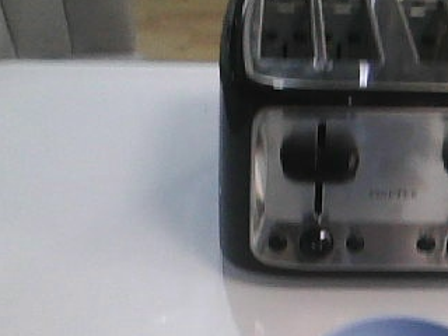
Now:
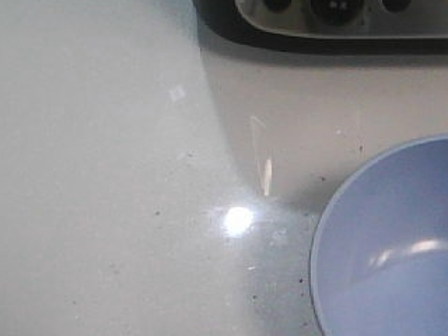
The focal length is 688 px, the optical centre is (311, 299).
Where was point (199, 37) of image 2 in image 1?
[223, 271]
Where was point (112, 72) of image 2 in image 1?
[162, 292]
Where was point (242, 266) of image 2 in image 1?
out of view
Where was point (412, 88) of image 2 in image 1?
[369, 302]
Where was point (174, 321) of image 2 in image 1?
out of view
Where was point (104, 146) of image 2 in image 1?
out of view
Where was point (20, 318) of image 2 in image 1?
out of view
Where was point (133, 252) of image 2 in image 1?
out of view
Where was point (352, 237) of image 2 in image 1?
out of view
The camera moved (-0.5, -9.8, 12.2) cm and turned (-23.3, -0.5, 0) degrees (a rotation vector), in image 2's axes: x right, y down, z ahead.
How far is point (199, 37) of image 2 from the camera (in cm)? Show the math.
Same point in image 1: (223, 271)
Lens distortion: small
Corrected for the turn = (223, 271) rotated by (23.3, 0.5, 0) degrees = (220, -31)
Parallax in y = -31 - 37 = -68 px
Pixels from centre = -31 - 299 = -330 px
Depth = (focal length * move down - pixels from centre * move ahead) / parallax = (688 * (-9.8) - (-330) * 12.2) / (-68) = (-6742.4 - (-4026)) / (-68) = -2716.4 / (-68) = 39.9 cm
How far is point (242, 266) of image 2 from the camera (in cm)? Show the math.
Same point in image 1: out of view, so can't triangulate
Estimated depth: about 33.6 cm
